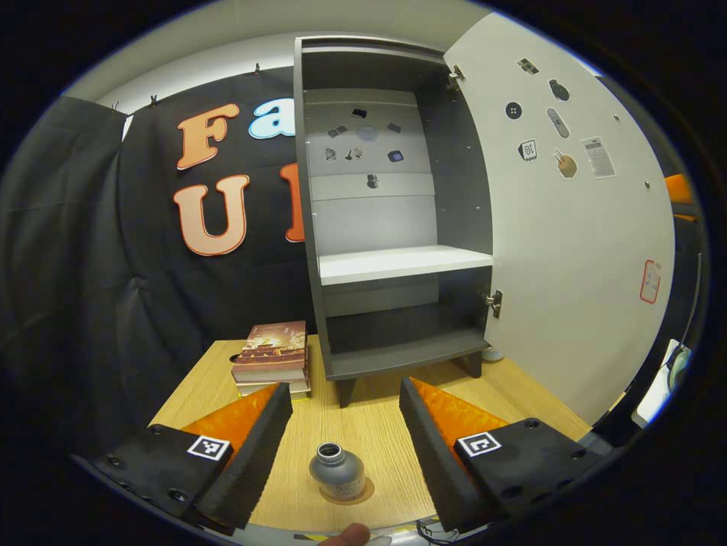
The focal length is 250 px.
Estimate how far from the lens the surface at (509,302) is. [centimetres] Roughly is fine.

41 centimetres.

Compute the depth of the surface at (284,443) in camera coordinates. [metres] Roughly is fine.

It's about 0.35 metres away.

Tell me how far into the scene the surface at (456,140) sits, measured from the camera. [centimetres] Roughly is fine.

Depth: 51 centimetres.

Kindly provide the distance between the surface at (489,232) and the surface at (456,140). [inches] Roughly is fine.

12 inches or so.

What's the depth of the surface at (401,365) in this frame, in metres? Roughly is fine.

0.43 metres.

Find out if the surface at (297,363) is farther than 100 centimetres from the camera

nope

